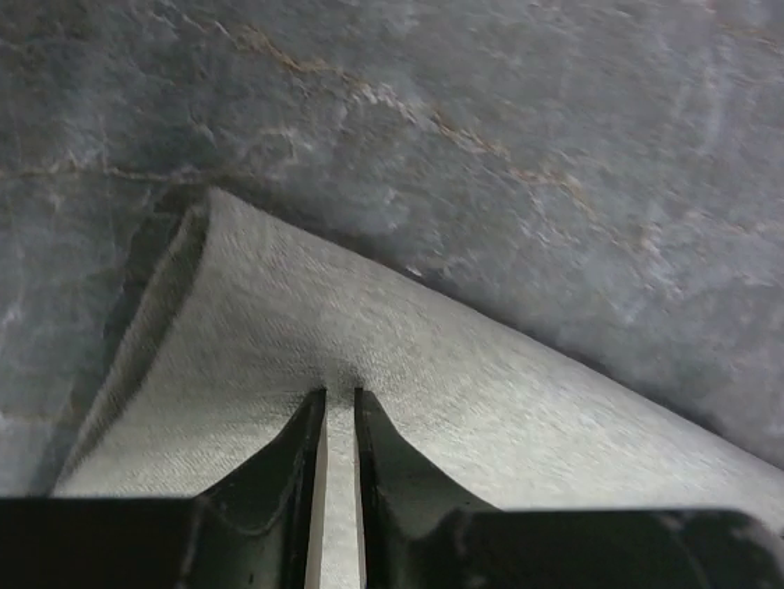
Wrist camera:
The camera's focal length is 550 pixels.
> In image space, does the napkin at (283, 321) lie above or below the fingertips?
above
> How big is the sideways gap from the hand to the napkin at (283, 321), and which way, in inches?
0.6 inches to the left
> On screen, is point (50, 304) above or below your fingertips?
above
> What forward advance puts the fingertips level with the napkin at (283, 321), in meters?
0.013 meters
